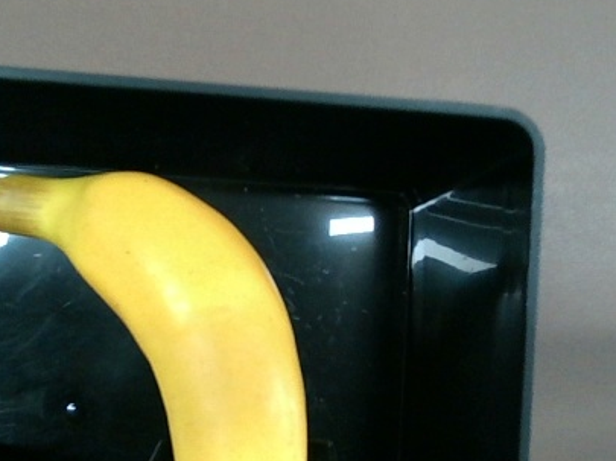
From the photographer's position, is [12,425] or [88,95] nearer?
[88,95]

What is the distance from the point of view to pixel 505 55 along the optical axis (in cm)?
29.4

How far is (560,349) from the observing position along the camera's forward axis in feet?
0.933

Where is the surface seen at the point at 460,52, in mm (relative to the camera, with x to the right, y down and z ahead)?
(72, -84, 291)

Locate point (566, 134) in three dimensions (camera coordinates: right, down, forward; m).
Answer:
(0.125, -0.046, 0.295)

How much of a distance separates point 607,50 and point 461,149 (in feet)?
0.474

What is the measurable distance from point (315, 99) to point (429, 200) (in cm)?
11.0

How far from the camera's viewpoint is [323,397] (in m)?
0.267

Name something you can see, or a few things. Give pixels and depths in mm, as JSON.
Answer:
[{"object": "banana", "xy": [200, 362], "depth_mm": 133}, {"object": "box", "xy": [482, 209], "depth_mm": 218}]

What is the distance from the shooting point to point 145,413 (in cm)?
25.6

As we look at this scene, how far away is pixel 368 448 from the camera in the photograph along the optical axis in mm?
268

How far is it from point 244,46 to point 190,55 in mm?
25

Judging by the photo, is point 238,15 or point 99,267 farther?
point 238,15

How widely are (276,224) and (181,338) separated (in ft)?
0.465

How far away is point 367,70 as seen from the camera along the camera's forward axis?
0.284m

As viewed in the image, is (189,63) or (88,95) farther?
(189,63)

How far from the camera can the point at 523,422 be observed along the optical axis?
176mm

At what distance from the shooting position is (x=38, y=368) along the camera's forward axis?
252 mm
